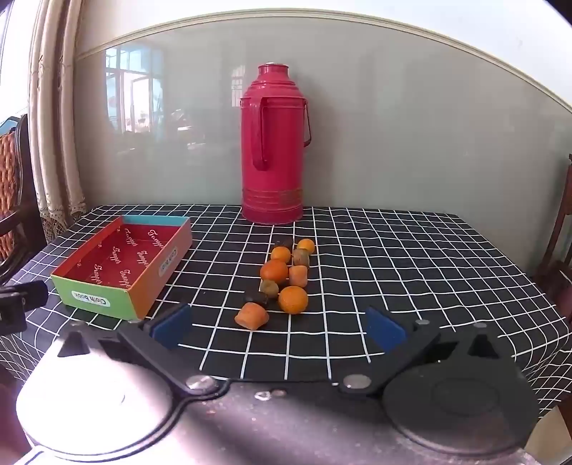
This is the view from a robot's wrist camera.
Before I do anything, I need to know how wide the orange fruit @ (292, 299) is. No need to be exact.
roughly 4 centimeters

